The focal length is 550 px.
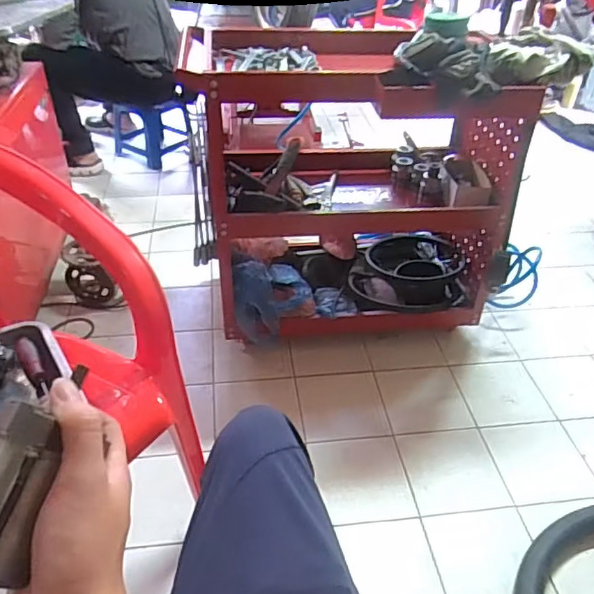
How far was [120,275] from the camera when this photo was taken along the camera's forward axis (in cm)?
75.9

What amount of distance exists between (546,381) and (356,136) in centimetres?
122.2

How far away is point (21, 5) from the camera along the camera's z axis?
130.8 cm

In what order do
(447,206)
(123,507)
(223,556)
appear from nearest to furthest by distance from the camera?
(123,507) → (223,556) → (447,206)

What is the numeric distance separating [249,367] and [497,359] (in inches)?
24.66

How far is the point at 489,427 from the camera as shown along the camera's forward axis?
1.27 metres

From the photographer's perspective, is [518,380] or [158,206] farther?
[158,206]

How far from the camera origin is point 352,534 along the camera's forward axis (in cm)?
104.6

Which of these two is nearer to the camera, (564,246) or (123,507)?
(123,507)

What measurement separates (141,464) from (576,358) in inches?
42.45

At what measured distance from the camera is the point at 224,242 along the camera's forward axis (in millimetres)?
1194

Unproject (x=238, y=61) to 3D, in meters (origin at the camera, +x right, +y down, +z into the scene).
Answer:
(-0.121, -0.486, 1.133)

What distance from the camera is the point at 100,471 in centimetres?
28.6

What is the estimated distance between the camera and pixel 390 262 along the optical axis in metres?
1.61

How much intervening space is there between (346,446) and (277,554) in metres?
0.72

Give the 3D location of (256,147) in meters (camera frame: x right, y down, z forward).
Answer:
(-0.167, -0.622, 2.286)

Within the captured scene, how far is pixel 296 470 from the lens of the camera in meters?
0.57

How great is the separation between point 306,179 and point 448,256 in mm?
478

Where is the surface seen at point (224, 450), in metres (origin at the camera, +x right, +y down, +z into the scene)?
(-0.079, 0.167, 0.598)

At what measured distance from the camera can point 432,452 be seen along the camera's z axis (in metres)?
1.19

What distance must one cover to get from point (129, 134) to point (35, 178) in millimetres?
1468

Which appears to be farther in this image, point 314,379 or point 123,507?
point 314,379

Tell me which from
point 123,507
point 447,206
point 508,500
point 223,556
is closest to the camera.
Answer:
point 123,507
